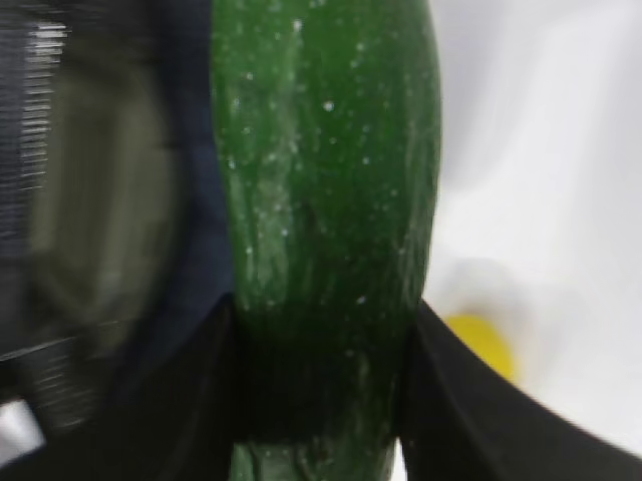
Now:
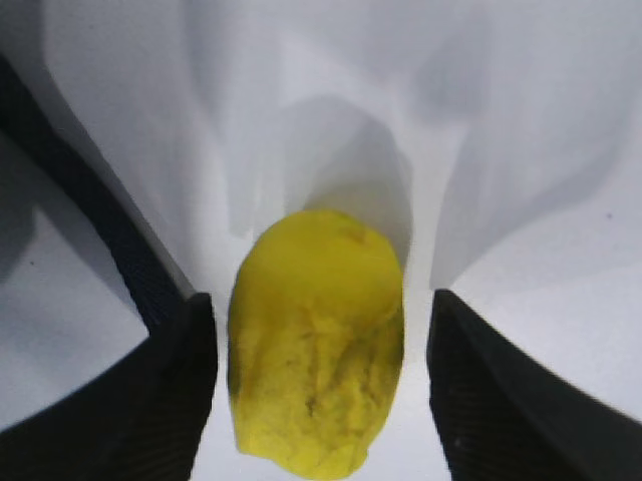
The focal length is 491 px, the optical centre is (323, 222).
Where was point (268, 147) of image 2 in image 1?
[482, 280]
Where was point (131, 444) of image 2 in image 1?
on the gripper
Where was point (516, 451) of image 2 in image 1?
on the gripper
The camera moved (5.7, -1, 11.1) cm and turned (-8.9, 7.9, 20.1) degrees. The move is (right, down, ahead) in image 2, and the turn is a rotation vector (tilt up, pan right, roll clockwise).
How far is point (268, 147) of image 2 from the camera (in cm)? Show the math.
Same point in image 1: (482, 280)
Lens distortion: small
With the camera's turn undone = (482, 280) rotated by (8.9, -7.9, -20.1) degrees = (408, 160)
Shift in x = 408 - 268 = 140 px
Pixels from centre = 408 - 323 = 85 px
Depth = (focal length * move right - pixels from centre * move ahead) / shift = (491 * 5.7 - 85 * 11.1) / 140 = (2798.7 - 943.5) / 140 = 1855.2 / 140 = 13.3 cm
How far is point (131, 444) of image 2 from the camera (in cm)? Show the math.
Same point in image 1: it moves with the camera, so can't triangulate
Depth: about 7.1 cm
